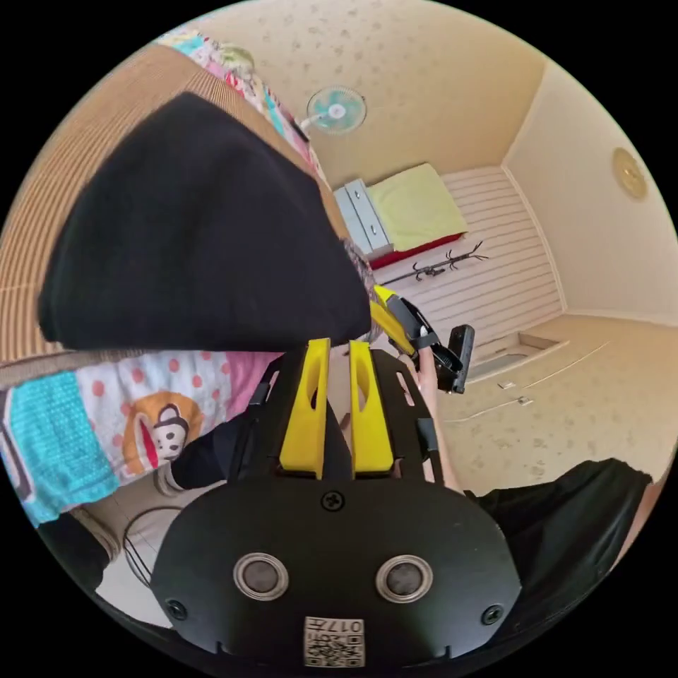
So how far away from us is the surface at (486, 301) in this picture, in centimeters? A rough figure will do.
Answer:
235 cm
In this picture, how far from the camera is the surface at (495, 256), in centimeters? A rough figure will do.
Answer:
215 cm
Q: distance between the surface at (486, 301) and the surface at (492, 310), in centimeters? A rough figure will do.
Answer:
17 cm
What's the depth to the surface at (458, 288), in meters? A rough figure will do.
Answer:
2.43 m
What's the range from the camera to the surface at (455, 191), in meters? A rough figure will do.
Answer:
2.16 m
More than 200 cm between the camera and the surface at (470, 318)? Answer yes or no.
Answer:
yes
